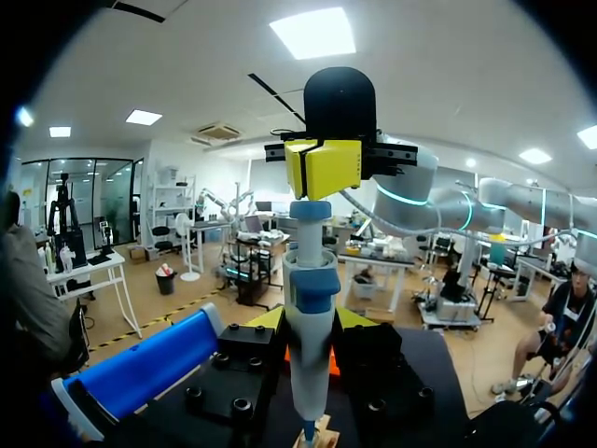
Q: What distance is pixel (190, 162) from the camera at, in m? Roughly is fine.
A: around 4.27 m
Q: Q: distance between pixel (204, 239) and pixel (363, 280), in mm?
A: around 4251 mm
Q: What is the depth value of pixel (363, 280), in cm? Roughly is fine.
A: around 247 cm
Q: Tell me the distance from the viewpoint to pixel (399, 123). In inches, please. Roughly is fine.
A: around 104 in
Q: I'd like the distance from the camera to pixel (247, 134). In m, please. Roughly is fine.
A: around 3.85 m
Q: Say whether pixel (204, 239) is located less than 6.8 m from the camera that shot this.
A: yep
